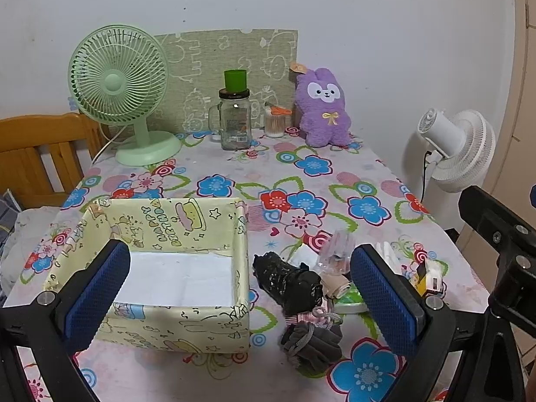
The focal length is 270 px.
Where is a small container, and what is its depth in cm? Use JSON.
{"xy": [232, 112], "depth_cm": 60.9}
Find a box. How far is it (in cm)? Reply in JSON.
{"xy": [205, 227], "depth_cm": 32.6}
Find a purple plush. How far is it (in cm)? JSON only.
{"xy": [319, 96], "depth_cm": 64.2}
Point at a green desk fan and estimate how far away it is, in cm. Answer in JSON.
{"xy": [119, 70], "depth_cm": 45.1}
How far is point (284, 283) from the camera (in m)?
0.27
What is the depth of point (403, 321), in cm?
6.0
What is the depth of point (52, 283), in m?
0.20
